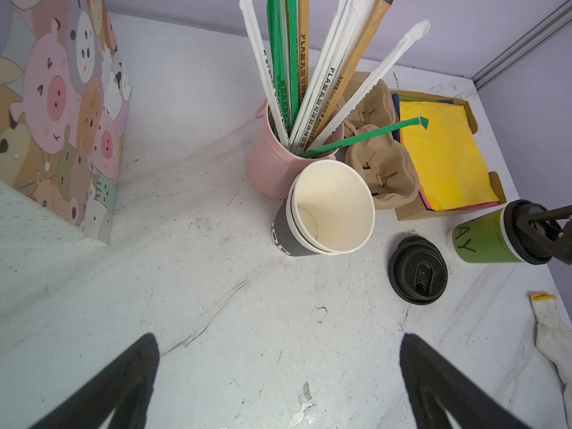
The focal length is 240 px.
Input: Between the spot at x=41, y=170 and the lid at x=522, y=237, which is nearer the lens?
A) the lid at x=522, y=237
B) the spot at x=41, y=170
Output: B) the spot at x=41, y=170
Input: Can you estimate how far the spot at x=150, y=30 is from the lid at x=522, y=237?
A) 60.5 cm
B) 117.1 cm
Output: A) 60.5 cm
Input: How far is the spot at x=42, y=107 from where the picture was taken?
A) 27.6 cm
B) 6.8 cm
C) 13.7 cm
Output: C) 13.7 cm
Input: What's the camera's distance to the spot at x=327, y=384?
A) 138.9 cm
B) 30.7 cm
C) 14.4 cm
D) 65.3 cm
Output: B) 30.7 cm
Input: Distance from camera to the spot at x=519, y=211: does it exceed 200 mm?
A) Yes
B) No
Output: A) Yes
